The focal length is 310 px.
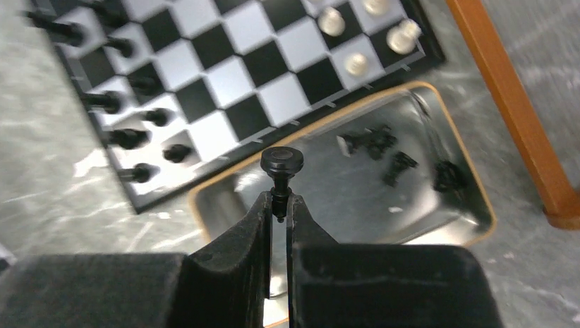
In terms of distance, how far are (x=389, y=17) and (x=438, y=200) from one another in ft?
0.50

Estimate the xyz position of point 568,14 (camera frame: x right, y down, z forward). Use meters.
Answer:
(0.216, -0.116, 0.231)

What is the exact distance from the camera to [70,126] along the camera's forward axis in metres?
0.28

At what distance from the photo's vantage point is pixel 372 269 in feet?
0.11

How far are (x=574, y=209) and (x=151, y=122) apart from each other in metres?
0.33

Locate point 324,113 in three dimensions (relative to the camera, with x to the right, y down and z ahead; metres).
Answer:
(0.027, -0.039, 0.241)

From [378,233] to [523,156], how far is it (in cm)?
12.3

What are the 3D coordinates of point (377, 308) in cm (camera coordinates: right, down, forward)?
(0.9, 1.4, 3.0)

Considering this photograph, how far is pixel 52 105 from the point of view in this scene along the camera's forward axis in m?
0.28

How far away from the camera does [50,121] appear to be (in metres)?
0.28

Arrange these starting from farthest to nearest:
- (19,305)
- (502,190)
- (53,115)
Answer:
(53,115), (502,190), (19,305)

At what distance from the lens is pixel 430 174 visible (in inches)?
9.84

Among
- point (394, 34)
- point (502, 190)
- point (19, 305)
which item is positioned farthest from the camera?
point (502, 190)

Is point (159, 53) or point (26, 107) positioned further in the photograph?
point (26, 107)

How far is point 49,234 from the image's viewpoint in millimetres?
292

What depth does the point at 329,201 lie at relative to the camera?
0.852 feet

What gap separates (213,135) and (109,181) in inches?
4.47

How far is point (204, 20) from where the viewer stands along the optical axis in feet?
0.80

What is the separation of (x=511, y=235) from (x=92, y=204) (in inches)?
14.54

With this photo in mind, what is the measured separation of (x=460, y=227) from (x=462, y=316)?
0.816ft

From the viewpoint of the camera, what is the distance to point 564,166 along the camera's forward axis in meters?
0.24

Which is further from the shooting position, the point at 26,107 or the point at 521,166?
the point at 26,107

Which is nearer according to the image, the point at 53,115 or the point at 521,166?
the point at 521,166
